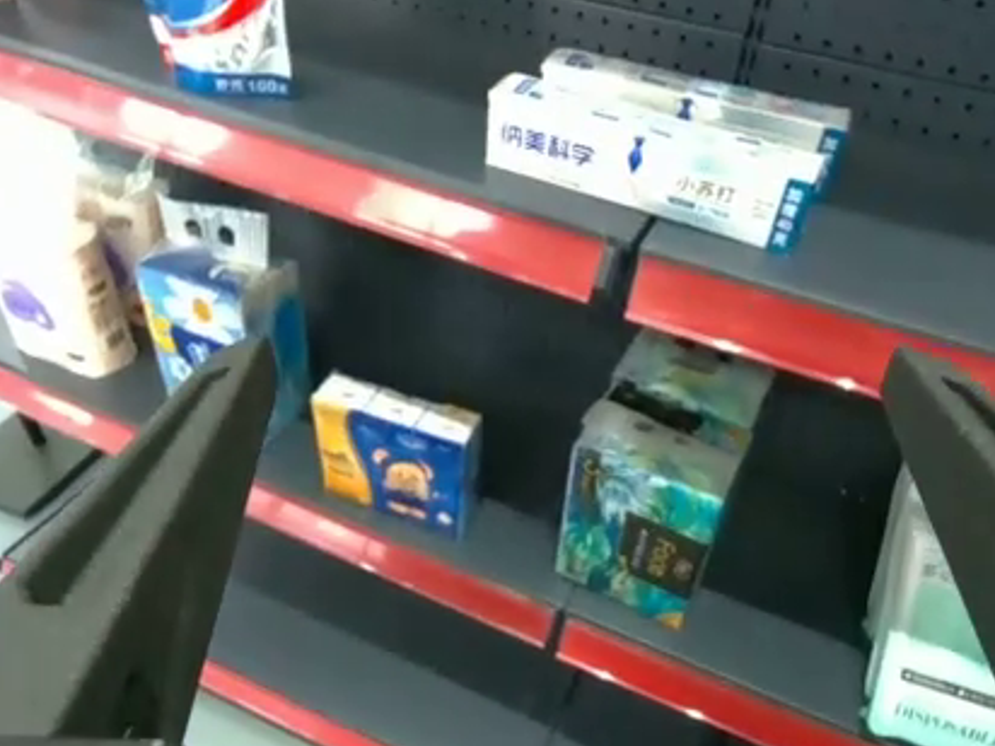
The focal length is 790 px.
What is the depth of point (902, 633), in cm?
70.3
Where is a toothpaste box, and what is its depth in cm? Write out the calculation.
Location: (716, 177)
Endpoints: (489, 112), (807, 205)
Apparent size = √((807 - 489)² + (205 - 112)²) = 331 px
Real size ≈ 21.7 cm
Distance = focal length × real size / apparent size = 790 × 21.7 / 331 = 51.8 cm
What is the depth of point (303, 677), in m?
1.063
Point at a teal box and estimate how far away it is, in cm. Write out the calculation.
Location: (653, 476)
Endpoints: (568, 485), (712, 542)
Apparent size = √((712 - 568)² + (542 - 485)²) = 155 px
Real size ≈ 13.1 cm
Distance = focal length × real size / apparent size = 790 × 13.1 / 155 = 66.8 cm
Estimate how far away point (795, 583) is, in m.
0.821
